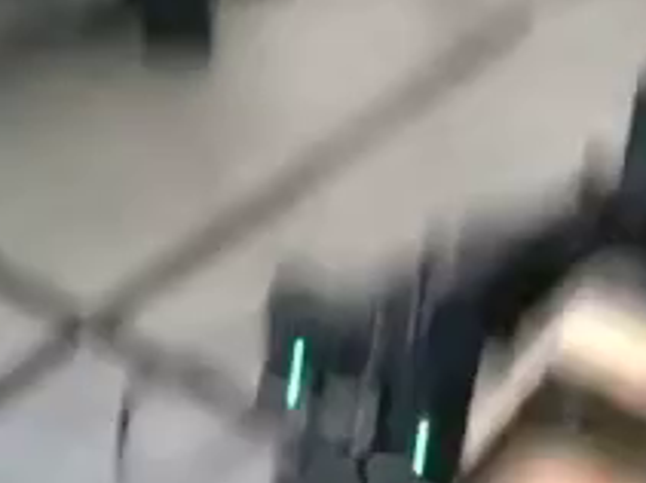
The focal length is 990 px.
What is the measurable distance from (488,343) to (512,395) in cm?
31.9

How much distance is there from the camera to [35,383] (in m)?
2.21

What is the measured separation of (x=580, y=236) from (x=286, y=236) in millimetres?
2195

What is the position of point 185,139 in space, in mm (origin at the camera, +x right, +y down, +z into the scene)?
(-448, -323, 3218)

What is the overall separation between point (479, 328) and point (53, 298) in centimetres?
208.2

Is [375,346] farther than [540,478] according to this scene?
No

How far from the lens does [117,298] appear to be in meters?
2.48

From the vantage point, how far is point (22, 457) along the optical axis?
2.01 metres

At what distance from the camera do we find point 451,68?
11.868 ft

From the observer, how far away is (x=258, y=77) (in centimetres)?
358.4

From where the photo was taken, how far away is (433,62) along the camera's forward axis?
364.6 cm

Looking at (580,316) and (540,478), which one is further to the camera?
(580,316)

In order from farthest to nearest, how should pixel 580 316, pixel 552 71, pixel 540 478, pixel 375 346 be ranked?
1. pixel 552 71
2. pixel 580 316
3. pixel 540 478
4. pixel 375 346

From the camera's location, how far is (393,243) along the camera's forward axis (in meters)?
2.70

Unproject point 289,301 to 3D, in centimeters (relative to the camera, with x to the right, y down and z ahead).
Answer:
(-2.2, 3.8, 60.8)

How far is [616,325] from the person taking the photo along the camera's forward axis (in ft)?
3.10

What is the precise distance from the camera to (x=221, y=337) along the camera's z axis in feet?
7.71

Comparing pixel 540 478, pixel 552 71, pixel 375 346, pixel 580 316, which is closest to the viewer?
pixel 375 346

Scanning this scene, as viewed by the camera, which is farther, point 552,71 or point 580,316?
point 552,71

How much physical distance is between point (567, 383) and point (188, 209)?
208.9 centimetres

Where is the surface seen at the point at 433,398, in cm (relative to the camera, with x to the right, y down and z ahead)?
(6.3, 9.3, 57.7)

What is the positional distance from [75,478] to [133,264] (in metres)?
0.79

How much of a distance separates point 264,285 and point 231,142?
0.81m
